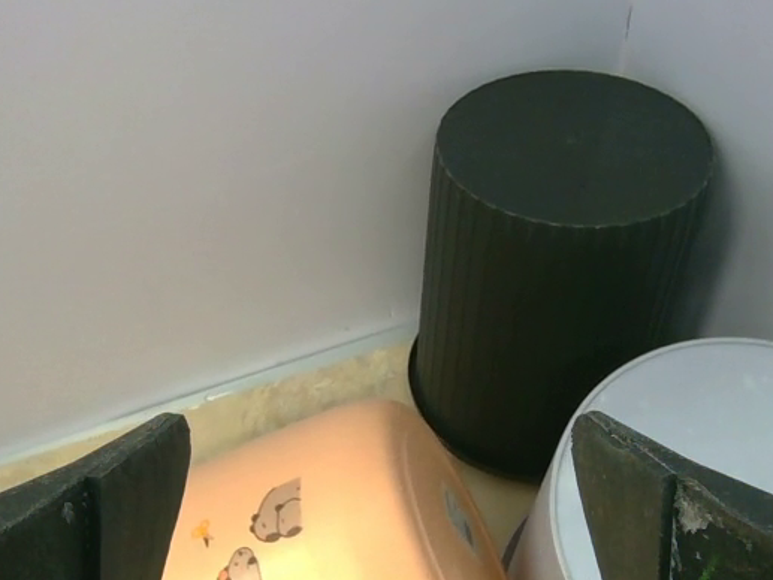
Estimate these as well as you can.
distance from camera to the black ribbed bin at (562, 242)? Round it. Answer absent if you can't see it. About 39 cm.
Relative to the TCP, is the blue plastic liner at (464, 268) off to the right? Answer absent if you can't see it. absent
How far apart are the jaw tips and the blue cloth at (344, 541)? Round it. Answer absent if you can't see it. absent
